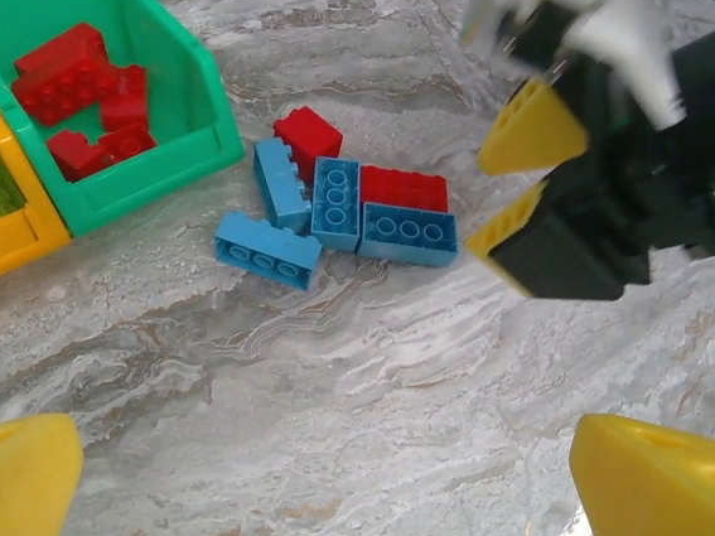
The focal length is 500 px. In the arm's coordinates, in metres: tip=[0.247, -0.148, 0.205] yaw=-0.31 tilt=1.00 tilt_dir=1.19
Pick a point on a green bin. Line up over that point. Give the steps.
Green bin: pixel (149, 162)
Going straight down, the gripper lands at: (283, 515)
Gap right in the picture ≈ -0.092 m
Gap up in the picture ≈ 0.188 m
Picture right, in the arm's axes = (cos(yaw), sin(yaw)) = (cos(-0.31), sin(-0.31)) = (0.952, -0.305)
Picture up, in the arm's axes = (-sin(yaw), cos(yaw)) = (0.305, 0.952)
Move = gap right · picture right + gap up · picture up = -0.092 · (0.952, -0.305) + 0.188 · (0.305, 0.952) = (-0.030, 0.207) m
Target = tip + move = (0.247, -0.148) + (-0.030, 0.207) = (0.217, 0.059) m
Length of the move = √((-0.030)² + 0.207²) = 0.209 m
Lined up before moving (within 0.02 m)? 0.209 ≥ 0.02, so no
